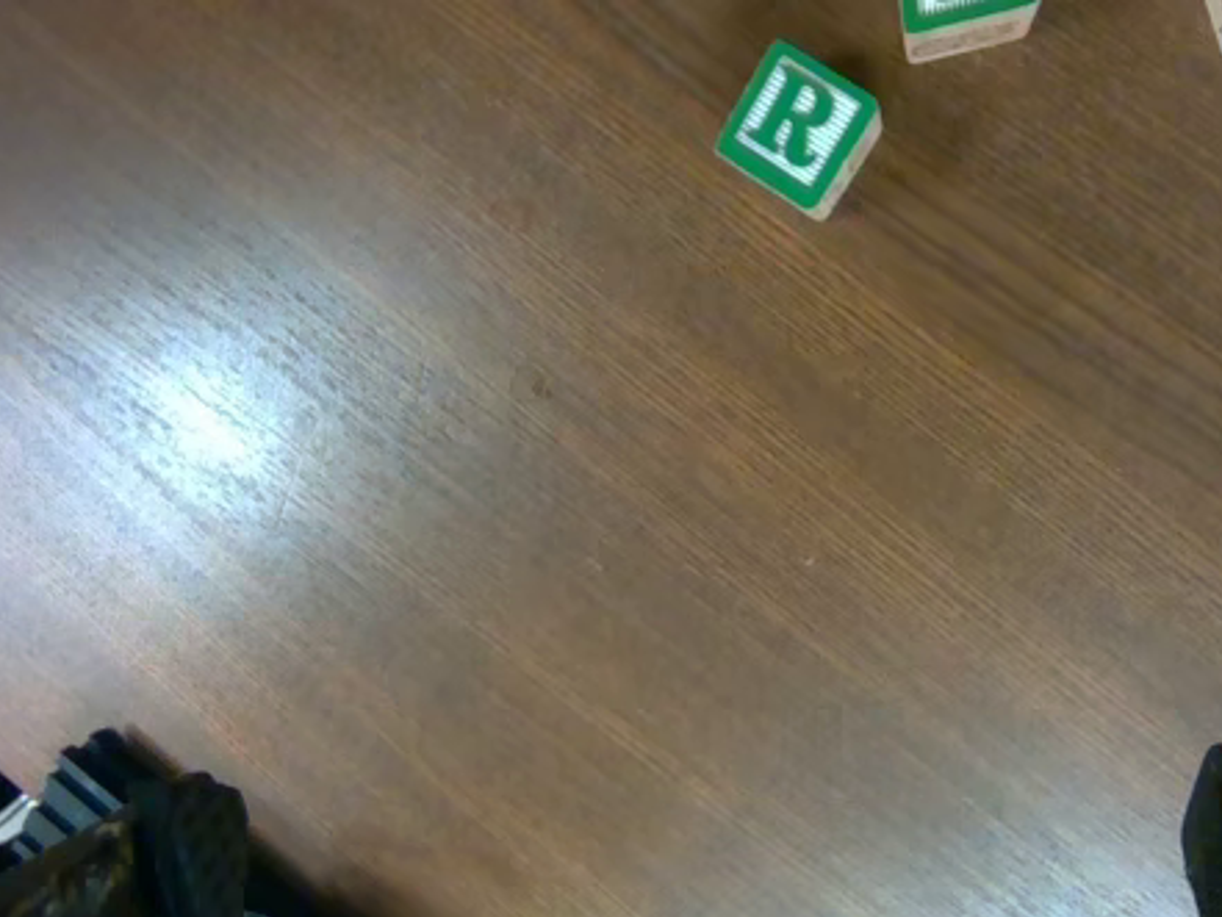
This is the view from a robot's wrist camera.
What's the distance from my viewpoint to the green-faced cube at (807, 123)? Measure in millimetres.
Somewhere near 216 millimetres.
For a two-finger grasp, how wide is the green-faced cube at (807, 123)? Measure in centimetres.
3.3 centimetres wide.
